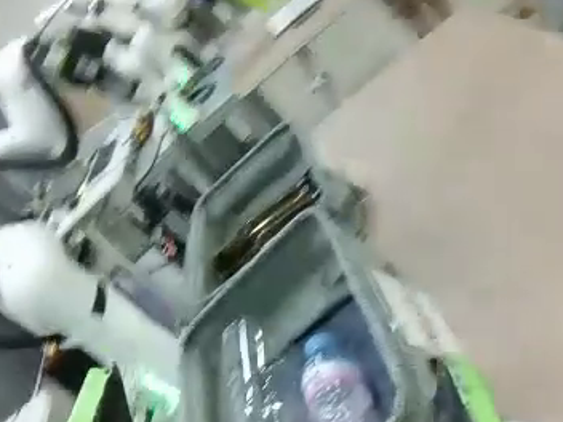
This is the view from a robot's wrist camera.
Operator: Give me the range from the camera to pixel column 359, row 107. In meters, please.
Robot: 0.964 meters.
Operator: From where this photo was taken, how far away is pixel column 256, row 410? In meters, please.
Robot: 0.509 meters.
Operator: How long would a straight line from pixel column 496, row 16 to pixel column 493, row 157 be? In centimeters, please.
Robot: 35.2 centimeters.
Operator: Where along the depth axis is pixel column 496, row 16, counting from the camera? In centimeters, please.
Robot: 84.7 centimeters.
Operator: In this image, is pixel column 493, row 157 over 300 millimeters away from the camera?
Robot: Yes.
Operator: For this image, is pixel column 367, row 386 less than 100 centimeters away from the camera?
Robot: Yes.
